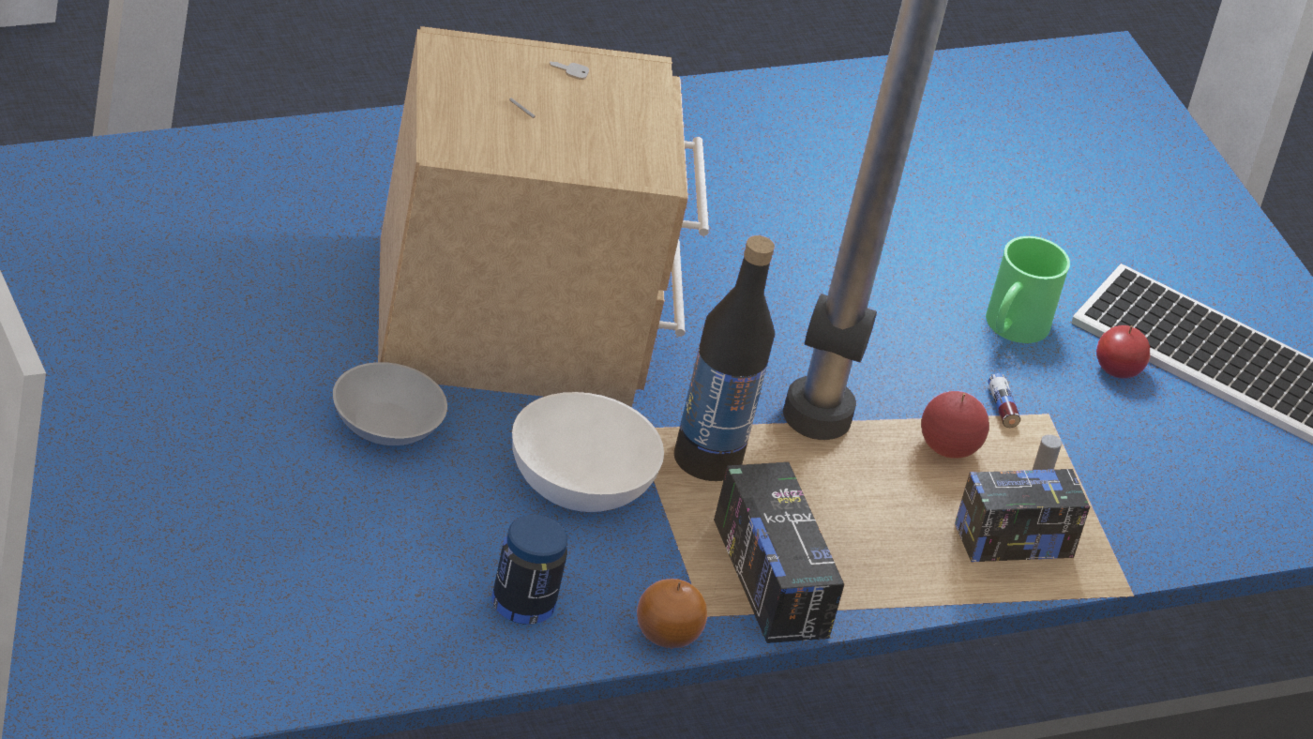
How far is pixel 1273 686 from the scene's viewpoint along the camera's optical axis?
15.014 ft

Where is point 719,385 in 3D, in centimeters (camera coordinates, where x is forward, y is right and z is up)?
(482.4, 6.7, -1.7)

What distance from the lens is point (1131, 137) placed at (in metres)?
5.542

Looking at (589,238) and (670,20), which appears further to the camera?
(670,20)

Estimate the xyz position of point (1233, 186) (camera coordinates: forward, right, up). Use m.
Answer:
(5.502, 0.702, 0.223)

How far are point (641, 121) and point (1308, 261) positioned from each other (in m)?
2.188

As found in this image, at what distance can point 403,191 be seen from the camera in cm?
487.9

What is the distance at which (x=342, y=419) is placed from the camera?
190.31 inches

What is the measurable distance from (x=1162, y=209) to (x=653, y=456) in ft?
2.921

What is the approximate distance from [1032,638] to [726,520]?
133.0 cm

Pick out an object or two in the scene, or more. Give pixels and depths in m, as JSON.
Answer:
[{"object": "battery", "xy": [1003, 400], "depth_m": 5.072}, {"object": "bowl", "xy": [389, 402], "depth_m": 4.906}]

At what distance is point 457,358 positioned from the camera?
492.8 centimetres

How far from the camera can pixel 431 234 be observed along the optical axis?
4816mm

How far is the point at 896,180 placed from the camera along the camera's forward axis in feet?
15.653

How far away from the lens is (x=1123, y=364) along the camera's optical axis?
5139 mm

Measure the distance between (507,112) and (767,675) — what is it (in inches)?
50.91

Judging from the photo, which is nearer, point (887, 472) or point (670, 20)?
point (887, 472)
